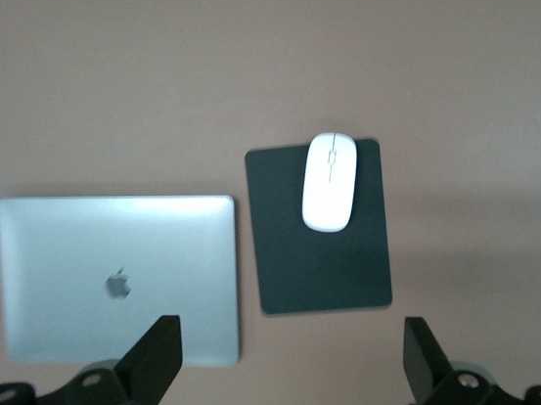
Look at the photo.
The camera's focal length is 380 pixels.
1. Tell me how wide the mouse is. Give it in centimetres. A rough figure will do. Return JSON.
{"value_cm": 6}
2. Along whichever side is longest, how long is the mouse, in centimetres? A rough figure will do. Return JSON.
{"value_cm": 11}
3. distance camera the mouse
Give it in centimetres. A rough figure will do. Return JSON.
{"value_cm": 43}
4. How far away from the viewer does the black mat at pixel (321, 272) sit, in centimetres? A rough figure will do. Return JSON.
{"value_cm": 47}
